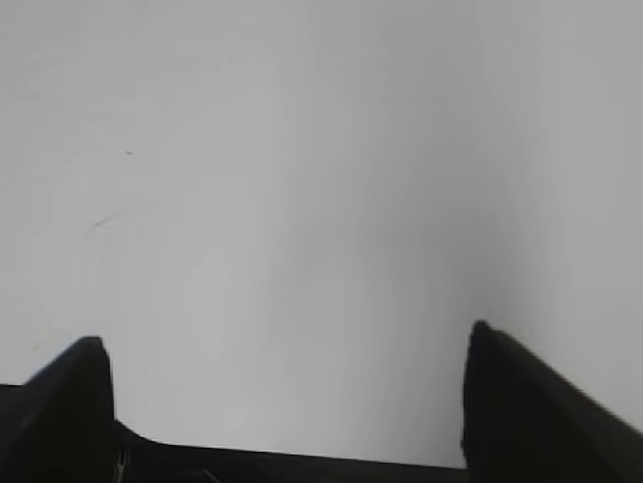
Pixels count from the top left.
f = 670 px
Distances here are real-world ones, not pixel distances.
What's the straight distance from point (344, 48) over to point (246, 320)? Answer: 17.6 cm
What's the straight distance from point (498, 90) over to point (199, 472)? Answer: 27.5 cm
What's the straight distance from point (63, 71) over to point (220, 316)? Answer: 18.3 cm
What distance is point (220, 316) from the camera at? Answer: 37.2 cm
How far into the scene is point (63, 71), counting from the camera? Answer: 40.7 cm
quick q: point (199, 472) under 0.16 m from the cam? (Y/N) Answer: N
